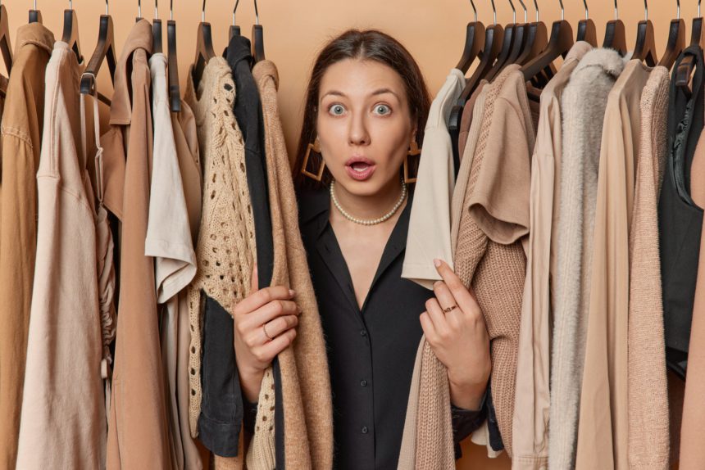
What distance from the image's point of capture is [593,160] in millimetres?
1204

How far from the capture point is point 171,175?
123cm

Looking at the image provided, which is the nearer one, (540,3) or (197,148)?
(197,148)

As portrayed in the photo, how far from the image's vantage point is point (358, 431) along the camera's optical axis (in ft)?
4.80

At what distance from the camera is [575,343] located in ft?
3.81

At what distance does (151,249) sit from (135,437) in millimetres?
306

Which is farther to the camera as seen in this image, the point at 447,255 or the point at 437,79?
the point at 437,79

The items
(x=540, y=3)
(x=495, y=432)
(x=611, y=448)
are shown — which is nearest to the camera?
(x=611, y=448)

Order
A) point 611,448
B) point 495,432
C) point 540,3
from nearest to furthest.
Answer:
point 611,448 → point 495,432 → point 540,3

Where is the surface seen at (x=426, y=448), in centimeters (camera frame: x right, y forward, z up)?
(13, 125, -36)

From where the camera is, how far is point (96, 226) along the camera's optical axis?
1.28m

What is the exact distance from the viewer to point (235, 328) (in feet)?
4.30

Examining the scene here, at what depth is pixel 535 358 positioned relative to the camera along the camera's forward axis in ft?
3.87

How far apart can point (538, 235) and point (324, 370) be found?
0.45 m

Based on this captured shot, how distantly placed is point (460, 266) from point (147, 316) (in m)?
0.53

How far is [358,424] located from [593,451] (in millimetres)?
506

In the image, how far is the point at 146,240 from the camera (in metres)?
1.21

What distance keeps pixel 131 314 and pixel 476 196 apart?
1.93 ft

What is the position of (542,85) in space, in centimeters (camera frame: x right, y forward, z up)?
(39, 152, 31)

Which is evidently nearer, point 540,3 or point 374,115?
point 374,115

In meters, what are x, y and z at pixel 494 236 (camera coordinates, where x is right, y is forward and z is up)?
(0.24, 1.22, 0.00)

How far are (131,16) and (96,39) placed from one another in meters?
0.10

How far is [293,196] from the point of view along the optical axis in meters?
1.31
